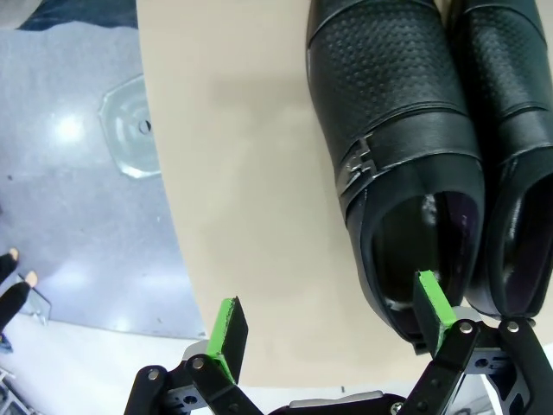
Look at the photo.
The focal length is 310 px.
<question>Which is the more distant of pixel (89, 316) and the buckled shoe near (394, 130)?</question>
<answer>pixel (89, 316)</answer>
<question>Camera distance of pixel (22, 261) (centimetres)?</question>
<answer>155.5 cm</answer>
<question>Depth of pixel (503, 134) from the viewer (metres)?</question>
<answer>0.136 m</answer>
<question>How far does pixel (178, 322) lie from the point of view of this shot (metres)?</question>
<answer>1.540 m</answer>
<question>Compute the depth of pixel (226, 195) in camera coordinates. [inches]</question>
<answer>9.6 in</answer>
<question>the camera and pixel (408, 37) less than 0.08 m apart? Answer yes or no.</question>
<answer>no</answer>
